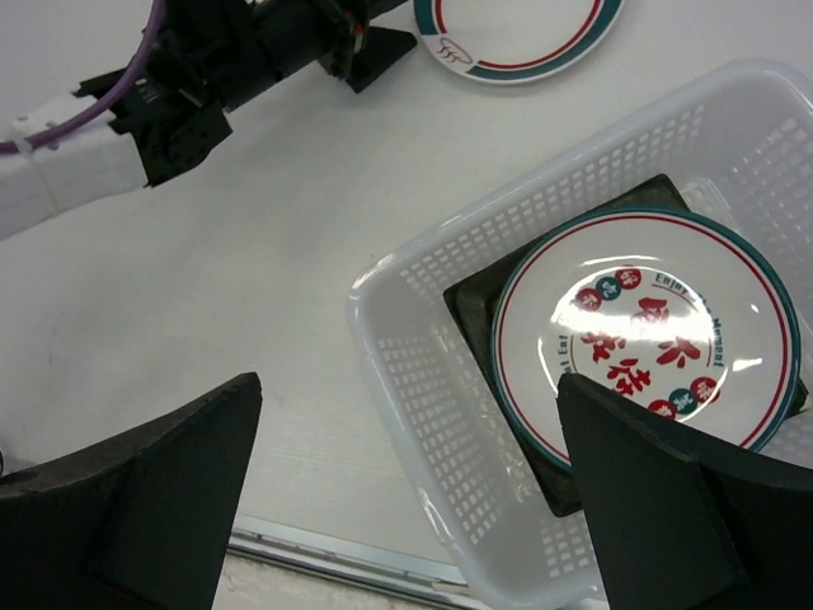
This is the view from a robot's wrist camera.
**Question:** Does the hand show up to the right of the dark square plate seen at (482, 306) in the frame?
**Answer:** Nope.

**Question:** As seen in the picture, which way should the gripper move horizontally to make room between itself and the plastic bin seen at (432, 420)?
**Answer:** Left.

**Question:** Within the camera frame, is the dark square plate seen at (482, 306) situated up or down from the plastic bin seen at (432, 420)?
**Answer:** Up.

